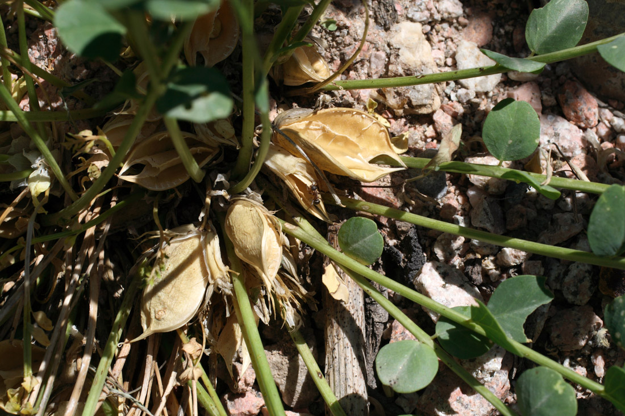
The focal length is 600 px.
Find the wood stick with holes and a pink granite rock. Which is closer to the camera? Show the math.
Wood stick with holes: pixel (345, 342), depth ~ 15.6 cm
Pink granite rock: pixel (579, 105), depth ~ 18.0 cm
Comparison: 15.6 < 18.0
Answer: wood stick with holes
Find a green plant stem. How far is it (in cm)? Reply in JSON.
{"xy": [434, 305], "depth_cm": 13.8}
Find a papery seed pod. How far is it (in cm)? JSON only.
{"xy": [341, 143], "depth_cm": 15.6}
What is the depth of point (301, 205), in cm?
16.0
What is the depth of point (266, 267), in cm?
13.8
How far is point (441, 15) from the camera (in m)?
0.187
